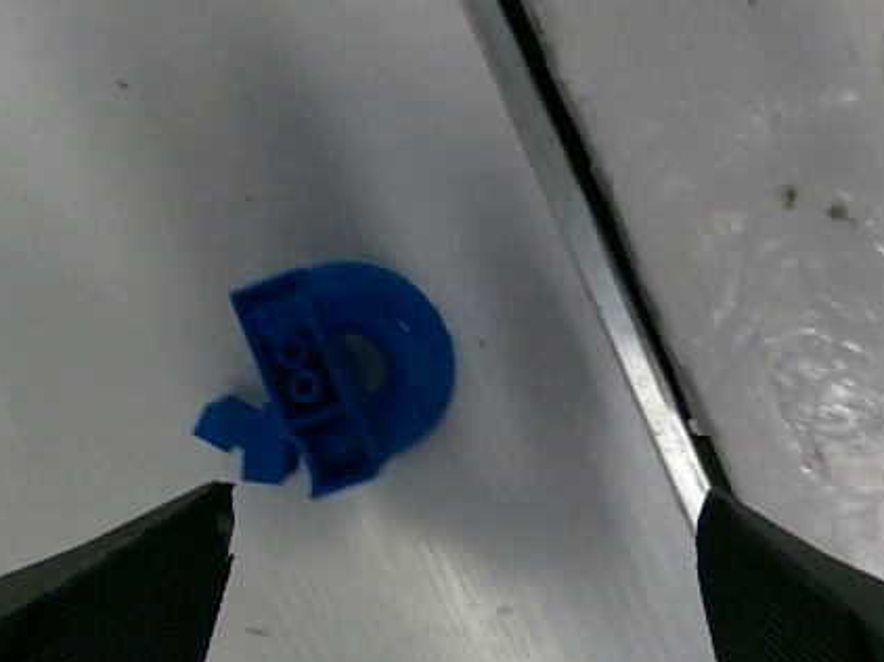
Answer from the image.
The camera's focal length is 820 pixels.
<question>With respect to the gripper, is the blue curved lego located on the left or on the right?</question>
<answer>Horizontally, the blue curved lego is offset from the gripper to the left.</answer>
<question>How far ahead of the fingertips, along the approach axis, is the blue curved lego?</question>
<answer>The along-axis distance from the fingertips to the blue curved lego works out to 29 millimetres.</answer>
